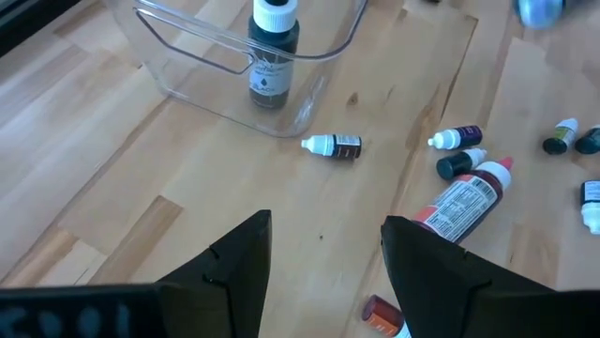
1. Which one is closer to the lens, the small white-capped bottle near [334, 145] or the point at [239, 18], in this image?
The small white-capped bottle near [334, 145].
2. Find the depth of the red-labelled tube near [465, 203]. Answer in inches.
8.8 inches.
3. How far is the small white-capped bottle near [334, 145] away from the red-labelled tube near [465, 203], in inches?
4.2 inches.
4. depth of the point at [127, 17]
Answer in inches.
11.5 inches.
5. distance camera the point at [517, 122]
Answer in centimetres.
30.6 centimetres.
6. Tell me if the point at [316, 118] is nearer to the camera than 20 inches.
Yes.
